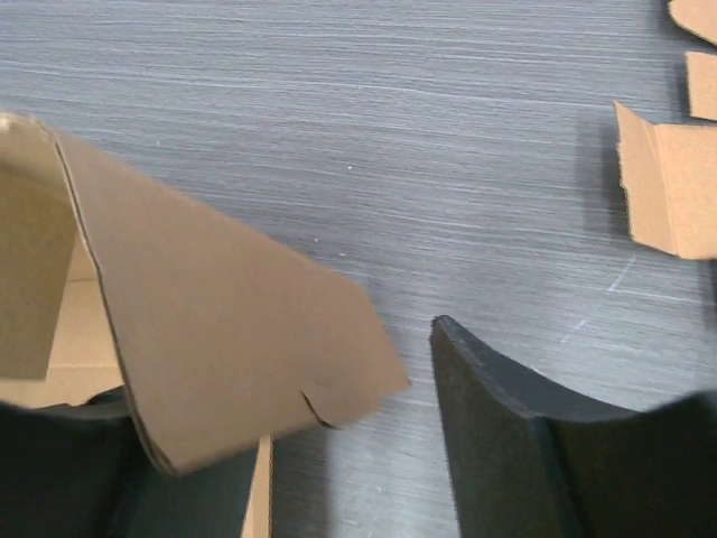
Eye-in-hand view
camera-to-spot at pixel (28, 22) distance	15.0 inches.
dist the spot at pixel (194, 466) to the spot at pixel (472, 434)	2.0 inches.
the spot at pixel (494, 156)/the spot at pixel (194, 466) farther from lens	The spot at pixel (494, 156).
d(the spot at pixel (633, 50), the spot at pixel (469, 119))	4.8 inches.
